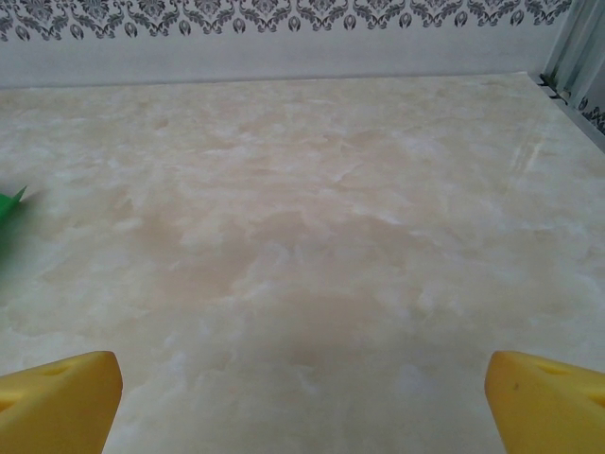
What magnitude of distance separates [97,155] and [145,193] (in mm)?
75

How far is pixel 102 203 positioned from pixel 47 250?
0.05 meters

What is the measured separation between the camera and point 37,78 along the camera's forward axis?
432mm

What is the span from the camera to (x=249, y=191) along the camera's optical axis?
0.27 meters

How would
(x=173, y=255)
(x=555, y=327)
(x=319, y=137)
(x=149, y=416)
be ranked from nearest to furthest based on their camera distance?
(x=149, y=416)
(x=555, y=327)
(x=173, y=255)
(x=319, y=137)

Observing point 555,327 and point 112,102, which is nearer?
point 555,327

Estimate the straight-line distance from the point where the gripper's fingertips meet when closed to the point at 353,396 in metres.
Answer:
0.09

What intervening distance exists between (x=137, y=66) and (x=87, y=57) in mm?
56

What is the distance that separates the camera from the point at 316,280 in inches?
8.49

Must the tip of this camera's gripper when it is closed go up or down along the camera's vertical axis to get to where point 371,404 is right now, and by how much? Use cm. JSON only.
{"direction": "down", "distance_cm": 4.3}

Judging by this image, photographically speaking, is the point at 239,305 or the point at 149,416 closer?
the point at 149,416

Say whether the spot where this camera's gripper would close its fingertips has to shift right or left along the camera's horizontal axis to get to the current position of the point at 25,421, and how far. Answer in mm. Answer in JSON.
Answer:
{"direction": "left", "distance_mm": 48}

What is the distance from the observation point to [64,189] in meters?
0.28

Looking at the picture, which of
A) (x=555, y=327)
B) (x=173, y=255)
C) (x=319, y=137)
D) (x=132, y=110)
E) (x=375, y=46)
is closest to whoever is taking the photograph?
(x=555, y=327)

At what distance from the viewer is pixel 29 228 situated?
25.2 cm

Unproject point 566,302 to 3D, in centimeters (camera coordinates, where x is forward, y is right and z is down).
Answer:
(20.1, 14.4, 3.9)

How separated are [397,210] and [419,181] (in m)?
0.04

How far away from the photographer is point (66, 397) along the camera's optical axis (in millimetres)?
74

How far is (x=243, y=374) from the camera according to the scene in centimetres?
17.9

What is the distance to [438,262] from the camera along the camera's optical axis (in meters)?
0.22

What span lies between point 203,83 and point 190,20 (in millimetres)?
71

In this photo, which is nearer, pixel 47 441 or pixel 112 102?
pixel 47 441

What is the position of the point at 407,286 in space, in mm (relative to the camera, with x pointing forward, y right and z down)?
(211, 60, 31)

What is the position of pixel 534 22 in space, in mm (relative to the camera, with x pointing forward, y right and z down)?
(400, 252, -227)

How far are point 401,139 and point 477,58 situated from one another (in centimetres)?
20.2

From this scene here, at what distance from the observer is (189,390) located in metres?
0.17

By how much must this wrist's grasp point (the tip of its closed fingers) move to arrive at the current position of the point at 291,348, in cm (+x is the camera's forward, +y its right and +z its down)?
(9.4, -0.6, 2.4)
